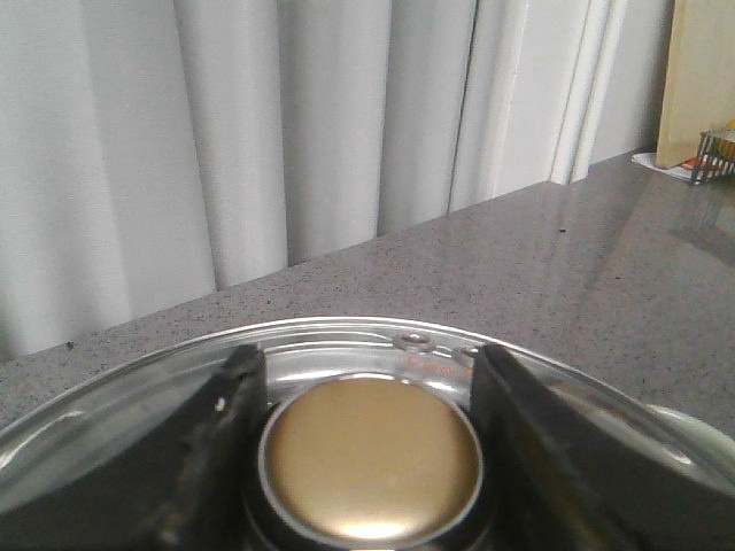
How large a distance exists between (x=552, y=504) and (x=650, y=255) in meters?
0.60

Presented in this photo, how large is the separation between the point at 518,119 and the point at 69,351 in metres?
0.53

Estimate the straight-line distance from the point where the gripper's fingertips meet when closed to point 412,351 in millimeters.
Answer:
106

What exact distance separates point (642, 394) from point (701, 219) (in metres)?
0.38

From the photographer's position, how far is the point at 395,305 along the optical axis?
487 mm

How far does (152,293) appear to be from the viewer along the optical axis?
455 mm

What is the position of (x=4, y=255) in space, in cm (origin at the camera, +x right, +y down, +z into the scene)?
(-24.9, 0.2, 39.1)

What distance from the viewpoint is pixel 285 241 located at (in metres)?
0.54

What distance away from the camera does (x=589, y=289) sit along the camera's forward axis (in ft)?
1.75

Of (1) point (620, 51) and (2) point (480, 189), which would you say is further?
(1) point (620, 51)

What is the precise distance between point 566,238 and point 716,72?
45.1 cm

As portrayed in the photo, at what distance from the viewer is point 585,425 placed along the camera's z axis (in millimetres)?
81

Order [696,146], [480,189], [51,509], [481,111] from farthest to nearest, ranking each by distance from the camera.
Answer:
1. [696,146]
2. [480,189]
3. [481,111]
4. [51,509]

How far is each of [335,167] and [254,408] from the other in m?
0.47

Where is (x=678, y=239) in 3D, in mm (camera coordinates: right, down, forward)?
(351, -15, 646)

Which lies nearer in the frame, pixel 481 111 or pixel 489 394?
pixel 489 394

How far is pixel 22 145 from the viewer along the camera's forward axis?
1.178 feet

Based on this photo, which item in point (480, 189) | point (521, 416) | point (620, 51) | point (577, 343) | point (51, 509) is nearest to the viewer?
point (51, 509)

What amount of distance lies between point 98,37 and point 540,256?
0.44 metres

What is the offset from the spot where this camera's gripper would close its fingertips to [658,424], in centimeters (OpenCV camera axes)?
(8.2, 1.6, 4.5)

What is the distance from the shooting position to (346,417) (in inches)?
3.69

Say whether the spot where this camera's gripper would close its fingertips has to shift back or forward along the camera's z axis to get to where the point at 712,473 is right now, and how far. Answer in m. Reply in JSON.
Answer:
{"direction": "forward", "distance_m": 0.035}

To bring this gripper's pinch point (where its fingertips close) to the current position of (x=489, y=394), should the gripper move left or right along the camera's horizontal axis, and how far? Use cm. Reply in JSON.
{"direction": "right", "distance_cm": 2.1}

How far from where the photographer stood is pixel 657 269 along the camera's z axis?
580 mm

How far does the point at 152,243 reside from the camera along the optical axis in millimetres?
436

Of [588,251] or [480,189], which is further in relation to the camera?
[480,189]

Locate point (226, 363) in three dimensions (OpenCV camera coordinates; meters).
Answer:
(-0.026, 0.020, 0.105)
